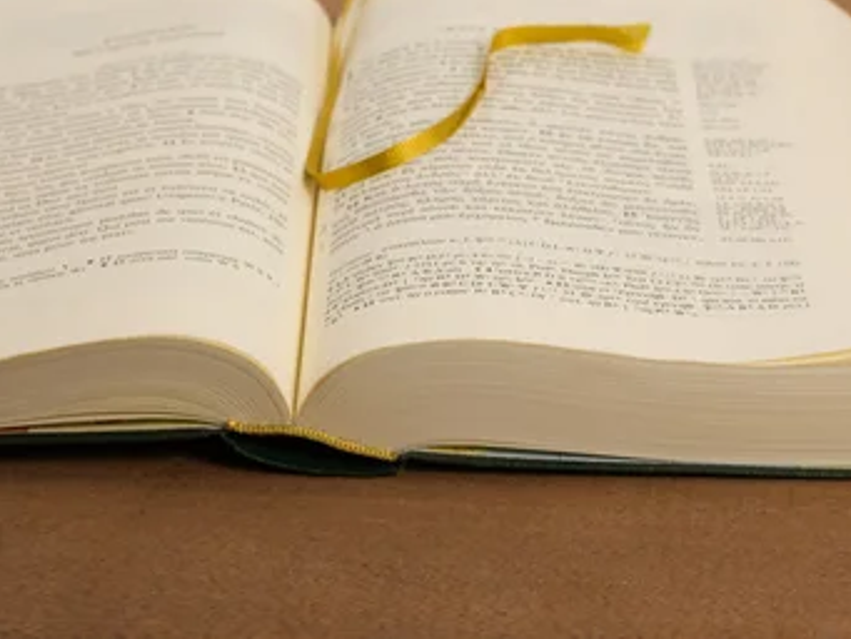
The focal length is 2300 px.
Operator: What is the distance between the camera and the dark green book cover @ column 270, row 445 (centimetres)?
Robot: Maybe 49.5 cm.
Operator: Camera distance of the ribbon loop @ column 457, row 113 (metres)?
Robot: 0.533 m or so.
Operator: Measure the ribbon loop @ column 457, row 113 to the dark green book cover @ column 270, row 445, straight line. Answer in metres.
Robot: Around 0.093 m, point to point.
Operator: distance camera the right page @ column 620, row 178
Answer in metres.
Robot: 0.520 m from the camera.
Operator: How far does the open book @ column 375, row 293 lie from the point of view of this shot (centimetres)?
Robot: 49.4 cm.
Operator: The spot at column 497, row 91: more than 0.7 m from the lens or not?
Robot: no
